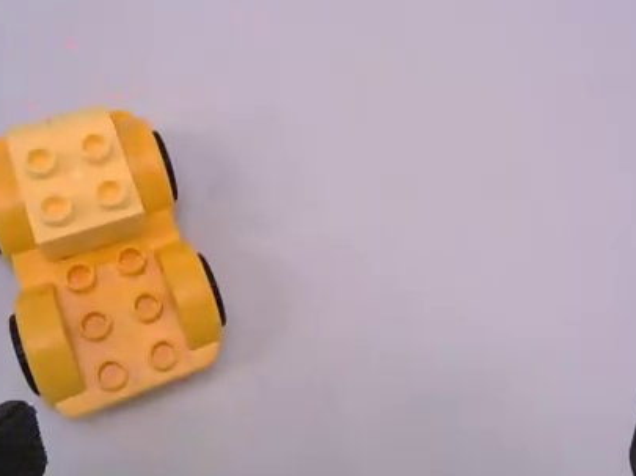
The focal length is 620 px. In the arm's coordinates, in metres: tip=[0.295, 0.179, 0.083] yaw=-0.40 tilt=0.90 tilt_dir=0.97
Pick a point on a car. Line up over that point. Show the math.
Car: at (124, 327)
Spot straight below the gripper: (247, 458)
Gap right in the image ≈ -0.042 m
Gap up in the image ≈ 0.036 m
Image right, in the arm's axes = (cos(yaw), sin(yaw)) = (cos(-0.40), sin(-0.40)) = (0.921, -0.389)
Image up, in the arm's axes = (-sin(yaw), cos(yaw)) = (0.389, 0.921)
Move = gap right · image right + gap up · image up = -0.042 · (0.921, -0.389) + 0.036 · (0.389, 0.921) = (-0.025, 0.049) m
New position = tip + move = (0.295, 0.179) + (-0.025, 0.049) = (0.270, 0.228) m
Length of the move = √((-0.025)² + 0.049²) = 0.055 m
Lined up already (within 0.02 m)? 0.055 ≥ 0.02, so no
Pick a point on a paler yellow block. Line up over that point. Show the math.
Paler yellow block: at (76, 183)
Spot straight below the gripper: (247, 458)
Gap right in the image ≈ -0.061 m
Gap up in the image ≈ 0.074 m
Image right, in the arm's axes = (cos(yaw), sin(yaw)) = (cos(-0.40), sin(-0.40)) = (0.921, -0.389)
Image up, in the arm's axes = (-sin(yaw), cos(yaw)) = (0.389, 0.921)
Move = gap right · image right + gap up · image up = -0.061 · (0.921, -0.389) + 0.074 · (0.389, 0.921) = (-0.027, 0.092) m
New position = tip + move = (0.295, 0.179) + (-0.027, 0.092) = (0.268, 0.271) m
Length of the move = √((-0.027)² + 0.092²) = 0.096 m
Lined up already (within 0.02 m)? 0.096 ≥ 0.02, so no
